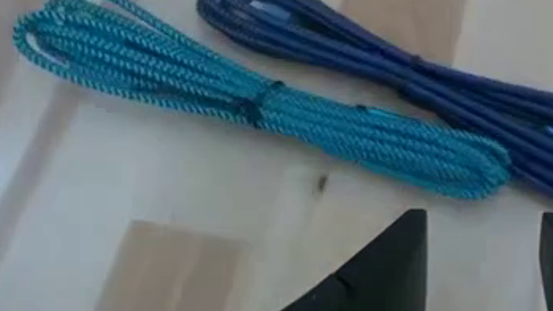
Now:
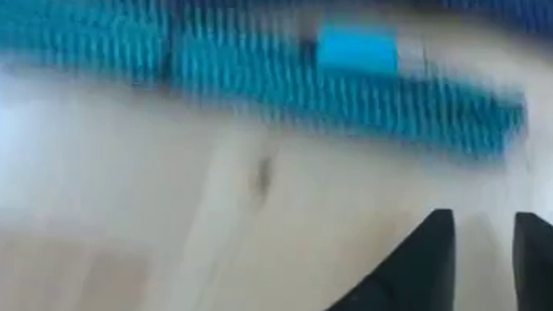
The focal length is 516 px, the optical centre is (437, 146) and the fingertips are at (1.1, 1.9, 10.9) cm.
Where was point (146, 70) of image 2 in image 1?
[241, 113]
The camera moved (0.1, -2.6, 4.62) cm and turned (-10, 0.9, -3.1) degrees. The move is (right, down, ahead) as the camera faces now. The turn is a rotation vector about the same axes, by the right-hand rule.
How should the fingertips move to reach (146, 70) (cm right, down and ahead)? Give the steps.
In image 1: (241, 113)
Lens distortion: small
Without the rotation = (241, 113) rotated by (10, -0.9, 3.1) degrees = (230, 9)
Disparity in x = 230 − 146 = 84 px
Pixels from centre = 230 − 437 = -207 px
Depth = (focal length × move right − pixels from centre × move ahead) / disparity = (516 × 0.1 − (-207) × 4.62) / 84 = (51.6 − (-956.34)) / 84 = 1007.94 / 84 = 12.0 cm
Right of the camera = (x − centre x) × depth / focal length = (146 − 437) × 12.0 / 516 = -6.8 cm
Down from the camera = (y − centre y) × depth / focal length = (70 − 146) × 12.0 / 516 = -1.8 cm
Offset = (right, down, depth) − fingertips = (-6.8, -1.8, 12.0) − (1.1, 1.9, 10.9) = (-7.9, -3.7, 1.1) cm
Would the fingertips close on that exact spot? no
